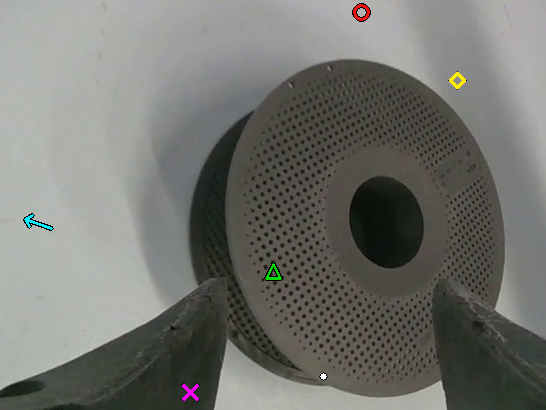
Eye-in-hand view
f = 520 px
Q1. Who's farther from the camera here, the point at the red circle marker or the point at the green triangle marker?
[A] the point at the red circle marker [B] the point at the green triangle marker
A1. A

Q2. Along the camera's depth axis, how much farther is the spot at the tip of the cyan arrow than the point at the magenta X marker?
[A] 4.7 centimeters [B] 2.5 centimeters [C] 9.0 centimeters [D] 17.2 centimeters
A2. D

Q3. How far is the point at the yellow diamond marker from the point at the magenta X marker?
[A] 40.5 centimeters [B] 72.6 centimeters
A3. A

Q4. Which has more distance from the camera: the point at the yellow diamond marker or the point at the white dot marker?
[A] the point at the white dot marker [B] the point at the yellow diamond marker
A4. B

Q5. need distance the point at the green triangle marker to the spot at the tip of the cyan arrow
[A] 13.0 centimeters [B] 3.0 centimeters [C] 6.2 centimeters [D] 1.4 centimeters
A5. A

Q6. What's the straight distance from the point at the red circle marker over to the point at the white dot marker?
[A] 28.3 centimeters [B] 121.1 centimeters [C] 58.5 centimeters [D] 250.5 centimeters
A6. A

